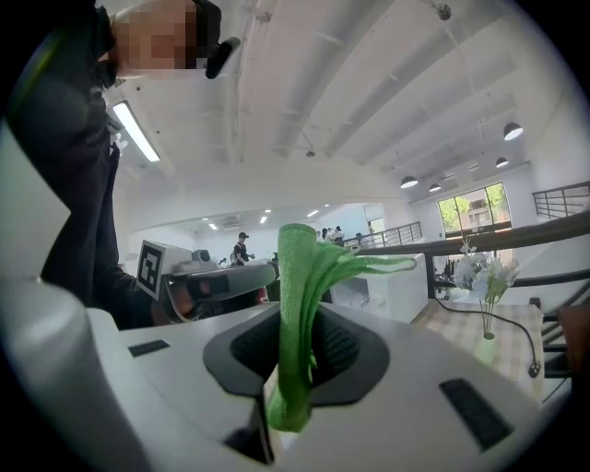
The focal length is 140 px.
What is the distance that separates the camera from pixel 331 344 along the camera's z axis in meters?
0.072

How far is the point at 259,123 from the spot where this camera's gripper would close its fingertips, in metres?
3.028

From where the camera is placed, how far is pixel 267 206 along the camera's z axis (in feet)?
10.302

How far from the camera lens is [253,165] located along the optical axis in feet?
9.999

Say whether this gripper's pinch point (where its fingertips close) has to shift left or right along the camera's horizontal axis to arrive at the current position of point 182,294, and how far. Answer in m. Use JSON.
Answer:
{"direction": "left", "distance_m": 0.135}

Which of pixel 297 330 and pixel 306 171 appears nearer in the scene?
pixel 297 330

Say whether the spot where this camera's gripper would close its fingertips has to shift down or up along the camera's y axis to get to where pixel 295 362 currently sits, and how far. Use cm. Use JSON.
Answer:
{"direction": "down", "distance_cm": 3.4}

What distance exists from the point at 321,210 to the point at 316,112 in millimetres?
3161

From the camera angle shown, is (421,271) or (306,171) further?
(306,171)

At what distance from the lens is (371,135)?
2.929 m

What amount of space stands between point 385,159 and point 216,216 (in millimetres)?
5204

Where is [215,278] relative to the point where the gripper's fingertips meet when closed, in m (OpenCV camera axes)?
(-0.081, -0.006, 0.025)

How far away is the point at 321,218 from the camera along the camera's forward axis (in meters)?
4.969

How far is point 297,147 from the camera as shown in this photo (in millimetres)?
2955

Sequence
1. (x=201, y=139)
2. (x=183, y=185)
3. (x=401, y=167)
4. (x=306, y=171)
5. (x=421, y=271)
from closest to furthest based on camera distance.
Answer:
(x=421, y=271), (x=201, y=139), (x=183, y=185), (x=306, y=171), (x=401, y=167)

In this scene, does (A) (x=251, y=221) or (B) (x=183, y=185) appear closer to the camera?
(B) (x=183, y=185)

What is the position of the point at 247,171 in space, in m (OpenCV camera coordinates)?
(-1.186, -1.473, 3.002)

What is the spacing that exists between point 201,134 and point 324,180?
3089 mm

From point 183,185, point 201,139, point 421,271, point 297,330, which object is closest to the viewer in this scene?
point 297,330

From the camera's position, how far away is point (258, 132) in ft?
7.671

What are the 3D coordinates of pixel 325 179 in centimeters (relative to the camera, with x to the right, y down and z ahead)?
(77.3, -154.5, 369.3)

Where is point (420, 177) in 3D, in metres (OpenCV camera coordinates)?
(5.175, -2.419, 4.511)

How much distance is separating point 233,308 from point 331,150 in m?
4.049

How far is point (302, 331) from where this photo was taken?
8.2cm

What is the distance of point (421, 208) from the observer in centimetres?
498.4

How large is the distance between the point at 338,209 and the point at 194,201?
4521 millimetres

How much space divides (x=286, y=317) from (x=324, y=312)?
0.99 inches
